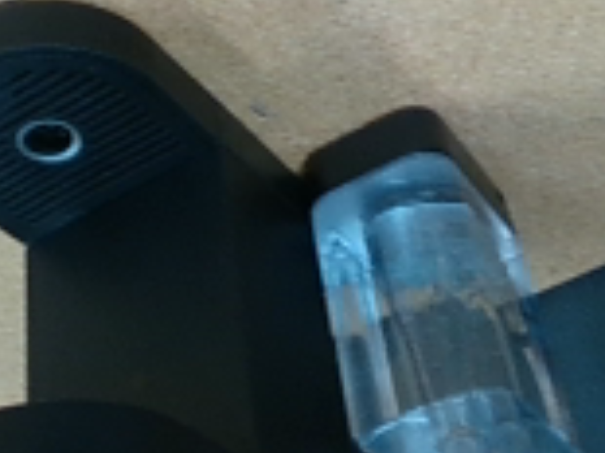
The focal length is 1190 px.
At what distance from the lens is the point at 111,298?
1.766 feet

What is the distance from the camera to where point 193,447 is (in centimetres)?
41.3

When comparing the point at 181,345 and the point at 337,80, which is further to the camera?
the point at 337,80

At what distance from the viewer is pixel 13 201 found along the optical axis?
1.843ft

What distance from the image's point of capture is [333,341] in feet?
1.849

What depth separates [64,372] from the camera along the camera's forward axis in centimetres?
53.2

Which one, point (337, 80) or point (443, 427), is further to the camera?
point (337, 80)

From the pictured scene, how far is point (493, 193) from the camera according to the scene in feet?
2.094

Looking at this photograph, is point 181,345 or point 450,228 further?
point 450,228

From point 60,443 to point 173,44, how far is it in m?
0.219

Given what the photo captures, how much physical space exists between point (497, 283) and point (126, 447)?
0.244 m

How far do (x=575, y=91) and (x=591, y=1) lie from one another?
5.9cm

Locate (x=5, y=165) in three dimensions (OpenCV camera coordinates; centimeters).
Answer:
(-13.6, -2.8, 54.3)

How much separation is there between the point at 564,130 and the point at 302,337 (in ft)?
0.621

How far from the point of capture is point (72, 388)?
0.524 meters

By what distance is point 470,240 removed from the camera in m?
0.574

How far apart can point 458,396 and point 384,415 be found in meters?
0.034

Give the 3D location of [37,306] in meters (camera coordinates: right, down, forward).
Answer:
(-0.127, 0.038, 0.564)

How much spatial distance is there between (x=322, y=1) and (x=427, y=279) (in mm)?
136

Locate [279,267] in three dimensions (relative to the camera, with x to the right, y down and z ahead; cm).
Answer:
(-1.1, 1.9, 54.8)

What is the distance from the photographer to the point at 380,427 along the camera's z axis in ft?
1.723
